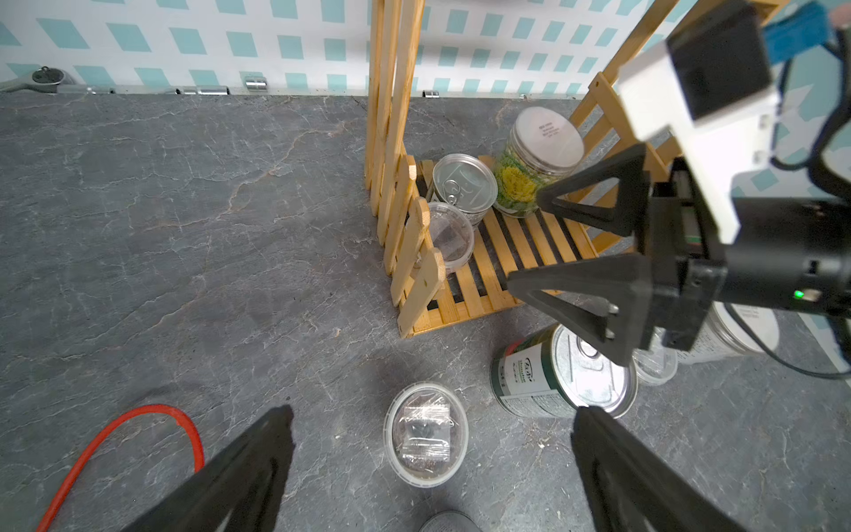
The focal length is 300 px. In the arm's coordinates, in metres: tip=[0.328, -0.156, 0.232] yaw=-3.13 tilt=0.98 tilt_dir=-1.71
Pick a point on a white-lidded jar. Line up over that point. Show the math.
White-lidded jar: pixel (722, 340)
Where the gripper would land: (386, 428)
Gap right in the picture: about 0.347 m
Gap up in the picture: about 0.076 m
Picture right, in the arm's axes = (cos(yaw), sin(yaw)) = (cos(-3.13), sin(-3.13)) = (-1.000, -0.012)
Picture up, in the arm's axes = (-sin(yaw), cos(yaw)) = (0.012, -1.000)
Move = gap right * picture right + gap up * picture up = 0.347 * (-1.000, -0.012) + 0.076 * (0.012, -1.000) = (-0.346, -0.080) m
New position = tip + move = (0.328, -0.156) + (-0.346, -0.080) = (-0.018, -0.236) m
Length of the move = sqrt((-0.346)^2 + (-0.080)^2) = 0.355 m
Lined up to begin with (within 0.02 m)? 0.355 >= 0.02, so no
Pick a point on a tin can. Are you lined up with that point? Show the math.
Tin can: pixel (551, 375)
Where the gripper would land: (386, 428)
Gap right in the picture: about 0.118 m
Gap up in the picture: about 0.033 m
Picture right, in the arm's axes = (cos(yaw), sin(yaw)) = (cos(-3.13), sin(-3.13)) = (-1.000, -0.012)
Picture up, in the arm's axes = (-sin(yaw), cos(yaw)) = (0.012, -1.000)
Move = gap right * picture right + gap up * picture up = 0.118 * (-1.000, -0.012) + 0.033 * (0.012, -1.000) = (-0.118, -0.034) m
New position = tip + move = (0.328, -0.156) + (-0.118, -0.034) = (0.210, -0.190) m
Length of the move = sqrt((-0.118)^2 + (-0.034)^2) = 0.123 m
Lined up (within 0.02 m)? 0.123 >= 0.02, so no
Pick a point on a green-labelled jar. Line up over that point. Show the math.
Green-labelled jar: pixel (542, 154)
Where the gripper would land: (386, 428)
Gap right in the picture: about 0.144 m
Gap up in the picture: about 0.241 m
Picture right, in the arm's axes = (cos(yaw), sin(yaw)) = (cos(-3.13), sin(-3.13)) = (-1.000, -0.012)
Picture up, in the arm's axes = (-sin(yaw), cos(yaw)) = (0.012, -1.000)
Move = gap right * picture right + gap up * picture up = 0.144 * (-1.000, -0.012) + 0.241 * (0.012, -1.000) = (-0.141, -0.243) m
New position = tip + move = (0.328, -0.156) + (-0.141, -0.243) = (0.187, -0.399) m
Length of the move = sqrt((-0.141)^2 + (-0.243)^2) = 0.281 m
Lined up to begin with (within 0.02 m)? 0.281 >= 0.02, so no
